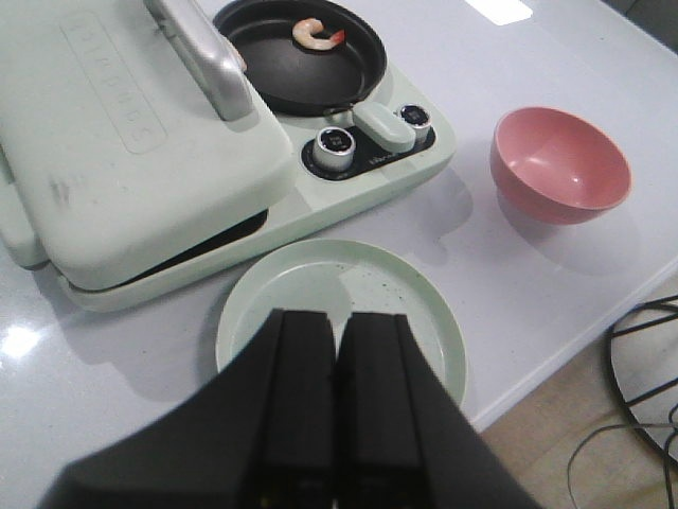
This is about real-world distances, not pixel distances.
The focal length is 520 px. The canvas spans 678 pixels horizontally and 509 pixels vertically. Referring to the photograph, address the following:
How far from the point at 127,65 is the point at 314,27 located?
0.754 feet

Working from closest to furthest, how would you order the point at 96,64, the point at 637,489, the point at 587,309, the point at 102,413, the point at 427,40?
the point at 102,413 → the point at 96,64 → the point at 587,309 → the point at 427,40 → the point at 637,489

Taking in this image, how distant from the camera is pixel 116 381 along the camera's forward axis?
361 mm

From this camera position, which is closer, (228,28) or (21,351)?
(21,351)

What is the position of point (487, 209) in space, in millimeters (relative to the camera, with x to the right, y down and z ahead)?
(147, -21, 519)

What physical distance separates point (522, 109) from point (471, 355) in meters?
0.262

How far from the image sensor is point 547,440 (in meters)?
1.187

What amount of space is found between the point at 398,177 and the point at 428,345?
0.140 metres

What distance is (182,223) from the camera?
12.70 inches

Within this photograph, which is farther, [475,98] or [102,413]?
[475,98]

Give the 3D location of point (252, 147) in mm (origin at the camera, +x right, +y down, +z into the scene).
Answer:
(-57, -54, 340)

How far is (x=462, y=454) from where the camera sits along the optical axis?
7.2 centimetres

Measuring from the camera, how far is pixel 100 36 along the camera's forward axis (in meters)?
0.385

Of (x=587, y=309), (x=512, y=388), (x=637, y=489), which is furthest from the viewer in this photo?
(x=637, y=489)

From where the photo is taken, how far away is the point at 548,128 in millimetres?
547

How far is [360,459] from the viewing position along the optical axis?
70 mm

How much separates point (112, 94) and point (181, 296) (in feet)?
0.508

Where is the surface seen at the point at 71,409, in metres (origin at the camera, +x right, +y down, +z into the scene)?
(-0.177, 0.118, 0.345)

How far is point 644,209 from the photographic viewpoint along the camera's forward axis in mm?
560

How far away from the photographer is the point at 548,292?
47.1 centimetres

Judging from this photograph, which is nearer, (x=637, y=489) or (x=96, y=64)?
(x=96, y=64)

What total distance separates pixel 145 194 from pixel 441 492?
29.4 cm

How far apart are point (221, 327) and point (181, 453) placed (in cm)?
31.4
